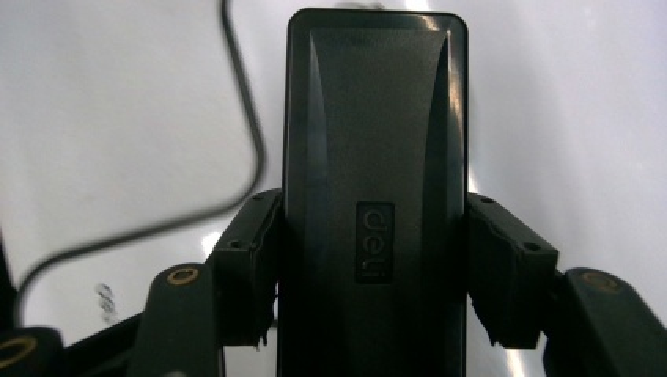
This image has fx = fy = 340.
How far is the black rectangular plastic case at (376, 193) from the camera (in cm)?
7.8
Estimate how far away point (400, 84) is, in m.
0.080
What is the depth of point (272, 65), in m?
0.120
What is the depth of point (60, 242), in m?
0.117
